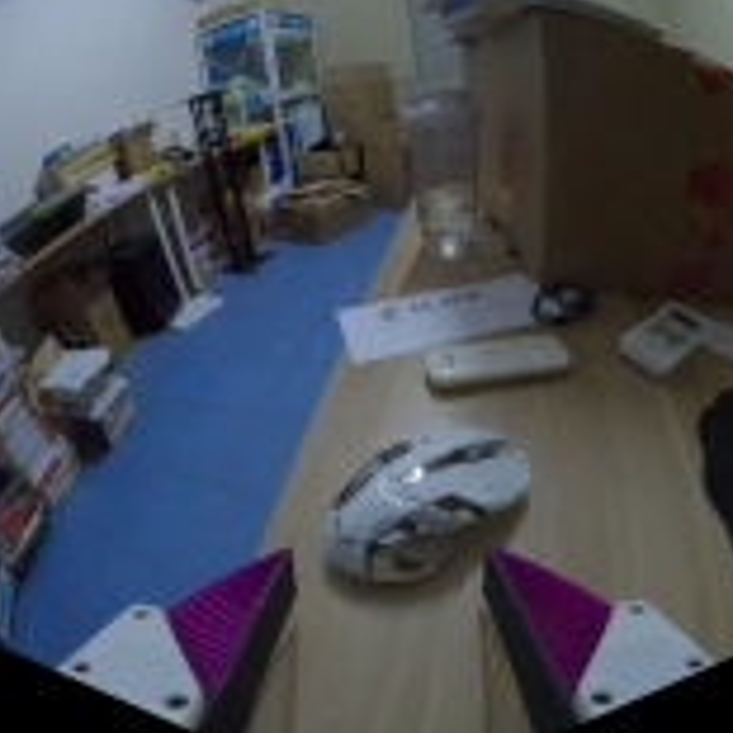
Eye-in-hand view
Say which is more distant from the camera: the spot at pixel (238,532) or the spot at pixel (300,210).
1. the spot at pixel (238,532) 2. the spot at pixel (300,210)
2
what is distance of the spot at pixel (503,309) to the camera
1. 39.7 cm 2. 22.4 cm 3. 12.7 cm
1
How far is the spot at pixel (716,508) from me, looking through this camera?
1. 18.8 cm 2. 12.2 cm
1
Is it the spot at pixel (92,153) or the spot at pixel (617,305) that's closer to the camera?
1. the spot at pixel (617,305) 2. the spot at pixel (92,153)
1
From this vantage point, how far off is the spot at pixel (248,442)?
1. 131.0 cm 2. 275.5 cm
1
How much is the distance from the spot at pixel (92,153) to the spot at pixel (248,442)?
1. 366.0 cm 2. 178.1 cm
2
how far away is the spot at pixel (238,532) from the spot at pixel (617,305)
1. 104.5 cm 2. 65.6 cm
1
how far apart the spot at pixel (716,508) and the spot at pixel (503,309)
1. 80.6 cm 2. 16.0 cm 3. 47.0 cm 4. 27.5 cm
4
